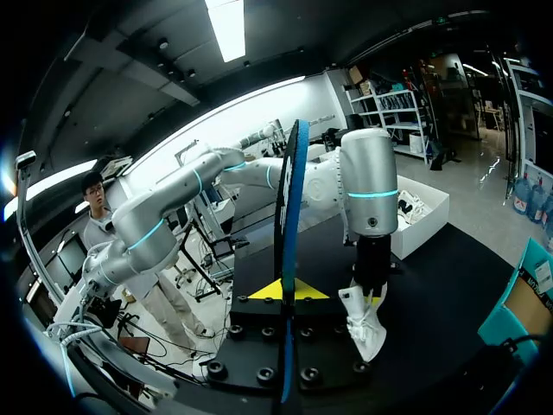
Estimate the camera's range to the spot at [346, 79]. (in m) around 3.90 m
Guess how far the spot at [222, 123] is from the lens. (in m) around 3.96 m
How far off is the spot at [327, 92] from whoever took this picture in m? around 4.06 m
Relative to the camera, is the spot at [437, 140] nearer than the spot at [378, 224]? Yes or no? no
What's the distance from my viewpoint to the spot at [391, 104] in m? around 2.73 m
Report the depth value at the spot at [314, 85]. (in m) around 3.97 m
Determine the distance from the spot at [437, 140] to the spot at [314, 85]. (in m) around 3.37 m
